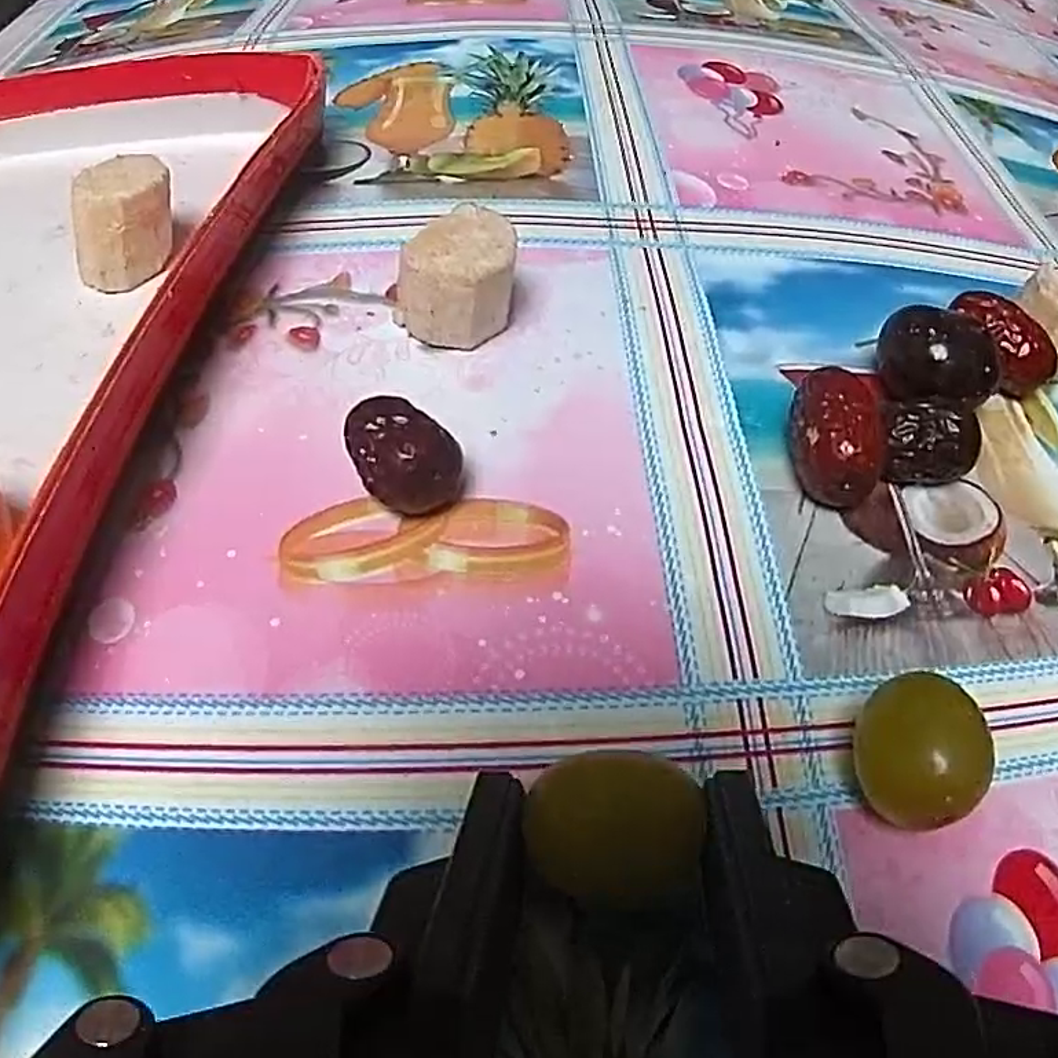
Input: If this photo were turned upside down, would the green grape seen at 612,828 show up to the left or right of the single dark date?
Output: Left.
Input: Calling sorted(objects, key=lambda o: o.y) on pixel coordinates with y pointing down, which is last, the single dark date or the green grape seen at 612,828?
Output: The green grape.
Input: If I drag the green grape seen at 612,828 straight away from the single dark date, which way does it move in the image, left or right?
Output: Right.
